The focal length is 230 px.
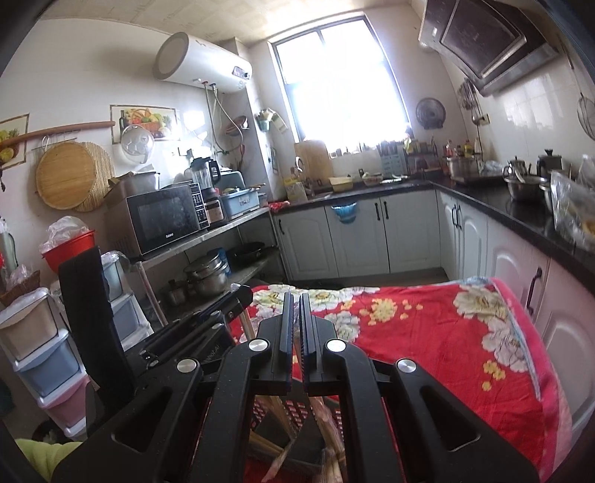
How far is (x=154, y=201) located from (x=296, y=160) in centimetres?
127.2

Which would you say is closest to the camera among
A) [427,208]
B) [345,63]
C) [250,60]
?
[427,208]

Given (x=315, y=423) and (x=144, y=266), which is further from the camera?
(x=144, y=266)

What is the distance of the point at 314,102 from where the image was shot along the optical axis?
6.599 feet

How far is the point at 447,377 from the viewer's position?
259mm

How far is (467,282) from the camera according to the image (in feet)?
1.55

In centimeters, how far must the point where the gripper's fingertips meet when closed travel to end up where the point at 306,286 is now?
178.3

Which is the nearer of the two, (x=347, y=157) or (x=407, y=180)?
(x=407, y=180)

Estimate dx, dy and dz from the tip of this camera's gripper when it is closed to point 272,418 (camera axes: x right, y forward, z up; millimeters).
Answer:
(-29, 86, -173)

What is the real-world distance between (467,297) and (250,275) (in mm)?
1255

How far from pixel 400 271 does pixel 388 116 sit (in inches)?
56.13

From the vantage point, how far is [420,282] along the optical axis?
1.46 metres

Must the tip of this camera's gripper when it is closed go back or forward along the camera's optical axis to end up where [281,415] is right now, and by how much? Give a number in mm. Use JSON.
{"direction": "forward", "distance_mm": 86}

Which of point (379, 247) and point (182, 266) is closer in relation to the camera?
point (182, 266)

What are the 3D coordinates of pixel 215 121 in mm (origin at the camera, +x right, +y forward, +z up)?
(-714, 1736, 1099)

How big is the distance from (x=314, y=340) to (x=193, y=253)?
157.4cm

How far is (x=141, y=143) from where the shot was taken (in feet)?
3.48

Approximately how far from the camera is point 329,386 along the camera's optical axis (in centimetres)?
6.7

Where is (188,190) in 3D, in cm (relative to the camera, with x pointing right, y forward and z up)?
(-56.8, 109.7, 28.7)

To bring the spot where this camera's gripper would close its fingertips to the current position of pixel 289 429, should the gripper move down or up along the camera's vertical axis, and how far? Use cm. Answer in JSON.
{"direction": "down", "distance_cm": 18.5}

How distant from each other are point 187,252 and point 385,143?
1883mm

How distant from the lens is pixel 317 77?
1904 mm

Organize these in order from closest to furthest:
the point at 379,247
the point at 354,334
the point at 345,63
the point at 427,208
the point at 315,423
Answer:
the point at 315,423 < the point at 354,334 < the point at 427,208 < the point at 379,247 < the point at 345,63

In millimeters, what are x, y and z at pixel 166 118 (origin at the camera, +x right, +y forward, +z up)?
(-953, 1298, 932)

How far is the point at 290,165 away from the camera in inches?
86.21

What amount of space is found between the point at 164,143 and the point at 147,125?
20.2 centimetres

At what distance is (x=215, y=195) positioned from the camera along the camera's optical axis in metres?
1.29
